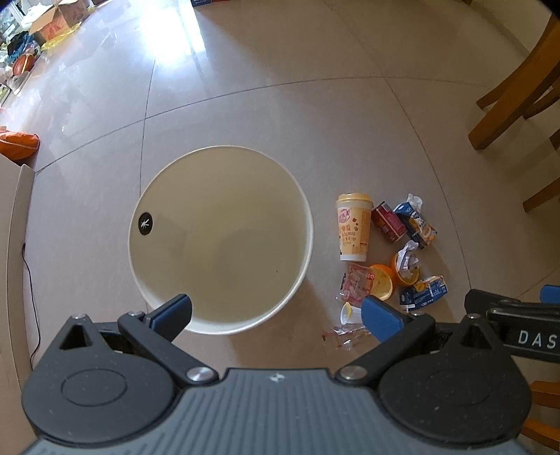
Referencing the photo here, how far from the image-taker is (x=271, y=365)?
487 millimetres

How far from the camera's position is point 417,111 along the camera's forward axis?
0.628m

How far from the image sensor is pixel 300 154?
59.6 centimetres

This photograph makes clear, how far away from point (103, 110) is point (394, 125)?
0.953m

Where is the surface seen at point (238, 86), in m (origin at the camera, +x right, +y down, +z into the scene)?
(-0.133, -0.443, 0.657)

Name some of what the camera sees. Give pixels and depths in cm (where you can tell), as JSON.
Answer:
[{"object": "bin", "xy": [224, 327]}, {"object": "small black sticker", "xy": [145, 223], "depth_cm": 32.8}]

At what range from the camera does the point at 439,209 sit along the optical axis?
55.7 centimetres

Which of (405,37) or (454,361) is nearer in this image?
(454,361)

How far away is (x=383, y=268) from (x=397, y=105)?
482 millimetres

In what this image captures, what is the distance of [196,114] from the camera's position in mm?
636

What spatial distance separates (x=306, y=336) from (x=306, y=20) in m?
1.082

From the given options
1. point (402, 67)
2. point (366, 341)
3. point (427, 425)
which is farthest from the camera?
point (402, 67)

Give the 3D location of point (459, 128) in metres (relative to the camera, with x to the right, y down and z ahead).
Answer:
(0.537, -0.340, 0.615)

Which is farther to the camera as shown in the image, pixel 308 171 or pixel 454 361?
pixel 308 171

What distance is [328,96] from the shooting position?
640 mm

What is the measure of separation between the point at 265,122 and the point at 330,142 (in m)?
0.174

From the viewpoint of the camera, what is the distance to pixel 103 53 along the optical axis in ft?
2.543

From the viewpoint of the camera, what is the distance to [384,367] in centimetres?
6.4
